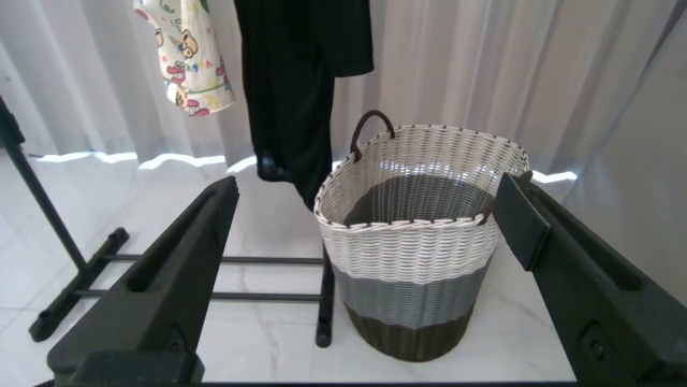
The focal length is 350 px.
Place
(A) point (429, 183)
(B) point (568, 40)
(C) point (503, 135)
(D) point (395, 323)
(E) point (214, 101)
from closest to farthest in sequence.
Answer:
(E) point (214, 101)
(D) point (395, 323)
(A) point (429, 183)
(B) point (568, 40)
(C) point (503, 135)

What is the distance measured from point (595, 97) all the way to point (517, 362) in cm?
97.6

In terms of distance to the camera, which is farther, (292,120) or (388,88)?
(388,88)

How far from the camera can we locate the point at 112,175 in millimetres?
1380

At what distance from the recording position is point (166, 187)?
1339mm

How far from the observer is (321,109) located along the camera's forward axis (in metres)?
0.651

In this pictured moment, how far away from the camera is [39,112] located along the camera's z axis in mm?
1391

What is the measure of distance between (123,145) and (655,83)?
1.922m

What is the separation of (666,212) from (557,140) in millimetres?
462

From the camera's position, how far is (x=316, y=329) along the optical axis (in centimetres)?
89.6

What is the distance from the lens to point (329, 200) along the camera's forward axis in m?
0.662

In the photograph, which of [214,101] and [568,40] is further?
[568,40]

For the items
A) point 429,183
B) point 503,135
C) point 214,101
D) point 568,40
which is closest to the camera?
point 214,101

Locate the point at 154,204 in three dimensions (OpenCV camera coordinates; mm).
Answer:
(-694, 49, 1261)

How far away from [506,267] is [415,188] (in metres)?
0.402

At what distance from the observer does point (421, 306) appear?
672mm

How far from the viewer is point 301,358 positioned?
83.3 cm

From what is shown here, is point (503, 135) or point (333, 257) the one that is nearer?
point (333, 257)

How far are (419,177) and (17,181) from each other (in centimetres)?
153.1

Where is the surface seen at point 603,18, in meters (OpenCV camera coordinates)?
(0.827, -0.546, 1.087)

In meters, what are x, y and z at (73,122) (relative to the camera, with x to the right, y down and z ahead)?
(-1.109, -0.284, 1.400)

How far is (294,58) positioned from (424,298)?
1.631 feet

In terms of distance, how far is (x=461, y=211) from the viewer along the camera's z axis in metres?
0.956
